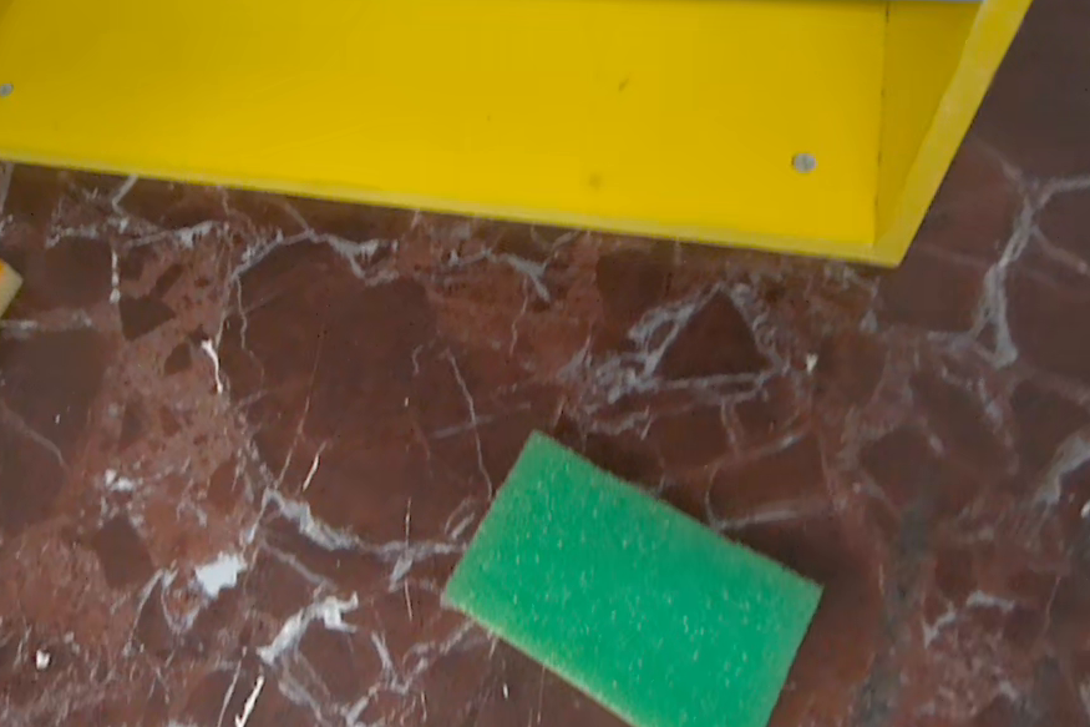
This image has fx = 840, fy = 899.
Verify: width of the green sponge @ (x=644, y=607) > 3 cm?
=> Yes.
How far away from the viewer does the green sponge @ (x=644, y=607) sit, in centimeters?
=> The camera is 29.1 cm from the green sponge @ (x=644, y=607).
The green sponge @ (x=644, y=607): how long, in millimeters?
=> I'd guess 112 mm.
